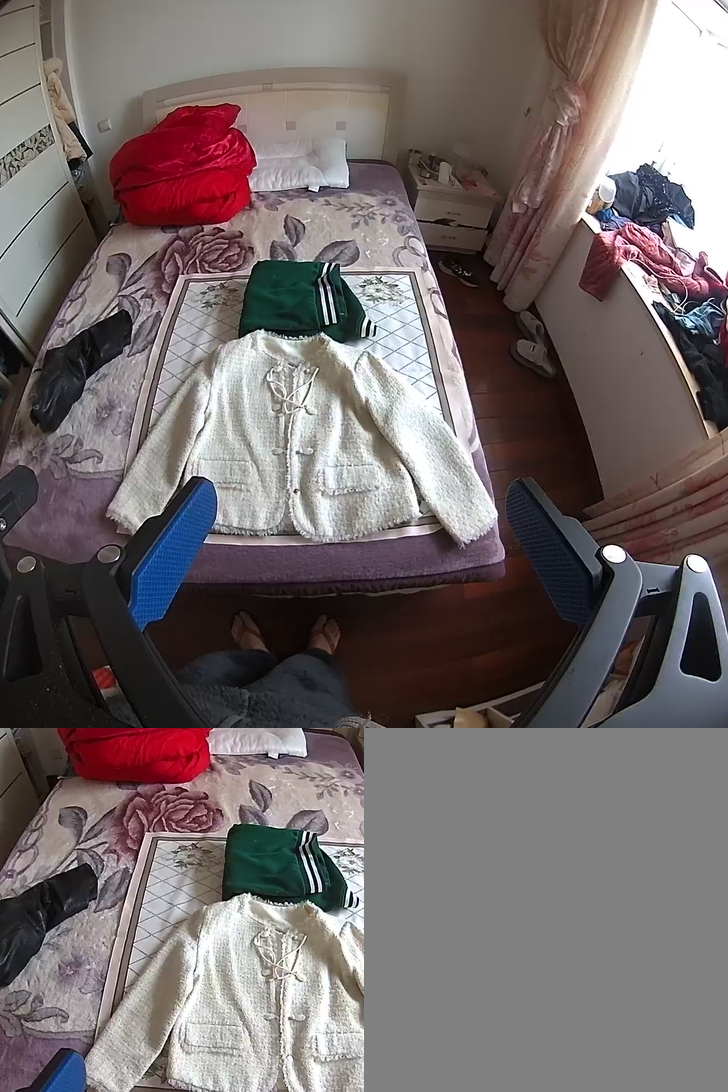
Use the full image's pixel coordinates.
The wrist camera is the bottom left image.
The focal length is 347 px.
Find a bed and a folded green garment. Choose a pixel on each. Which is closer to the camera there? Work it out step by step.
Bed: at (10, 1057), depth ≈ 73.5 cm
Folded green garment: at (274, 871), depth ≈ 95.6 cm
Compare the depths: 73.5 < 95.6
Answer: bed
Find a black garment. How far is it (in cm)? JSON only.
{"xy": [33, 927], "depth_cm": 84.7}
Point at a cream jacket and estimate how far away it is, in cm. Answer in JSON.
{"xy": [269, 995], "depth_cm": 82.4}
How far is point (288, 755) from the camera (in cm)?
141.0
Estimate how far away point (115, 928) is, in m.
0.936
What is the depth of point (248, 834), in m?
1.029
